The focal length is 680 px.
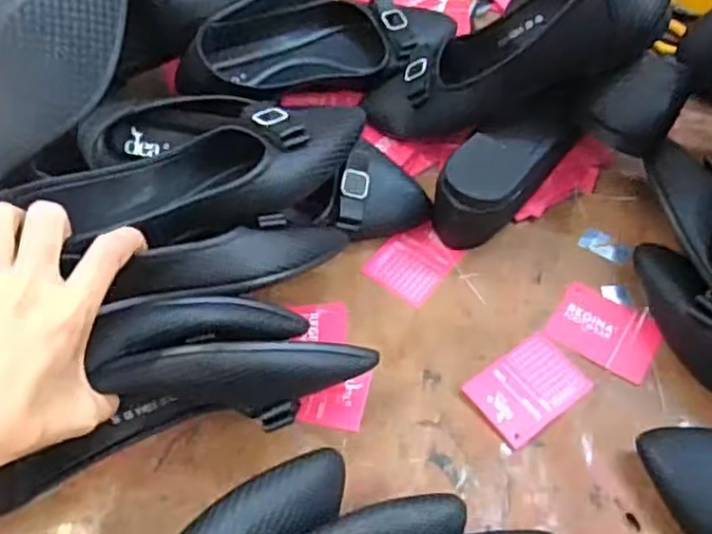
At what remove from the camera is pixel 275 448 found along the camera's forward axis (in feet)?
1.454

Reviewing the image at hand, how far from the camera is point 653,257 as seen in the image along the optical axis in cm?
47.8

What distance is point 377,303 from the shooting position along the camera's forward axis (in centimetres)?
50.4

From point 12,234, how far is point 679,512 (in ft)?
1.307

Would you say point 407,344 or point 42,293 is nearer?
point 42,293

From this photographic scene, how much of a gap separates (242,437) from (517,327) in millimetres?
205

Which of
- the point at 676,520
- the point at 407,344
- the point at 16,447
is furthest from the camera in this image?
the point at 407,344

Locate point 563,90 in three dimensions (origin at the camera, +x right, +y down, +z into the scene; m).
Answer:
(0.160, -0.136, 0.519)

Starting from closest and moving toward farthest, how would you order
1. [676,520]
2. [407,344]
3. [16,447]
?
[16,447] < [676,520] < [407,344]

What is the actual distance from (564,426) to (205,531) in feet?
0.771

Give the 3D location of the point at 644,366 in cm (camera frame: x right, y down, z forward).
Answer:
(19.8, 6.8, 45.8)

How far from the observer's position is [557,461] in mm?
427

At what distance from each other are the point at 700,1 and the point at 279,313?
543 mm

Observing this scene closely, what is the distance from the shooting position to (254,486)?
35.9cm

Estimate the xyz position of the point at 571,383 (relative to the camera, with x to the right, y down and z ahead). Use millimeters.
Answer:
(146, 79, 452)

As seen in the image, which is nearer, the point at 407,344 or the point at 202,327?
the point at 202,327

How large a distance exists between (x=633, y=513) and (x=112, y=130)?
439mm

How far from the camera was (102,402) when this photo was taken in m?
0.380

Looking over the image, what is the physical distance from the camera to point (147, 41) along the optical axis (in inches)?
24.46

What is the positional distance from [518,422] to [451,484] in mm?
60

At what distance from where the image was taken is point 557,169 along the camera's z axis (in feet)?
1.805

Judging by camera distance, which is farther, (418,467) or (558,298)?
(558,298)

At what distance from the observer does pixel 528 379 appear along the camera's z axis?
456mm
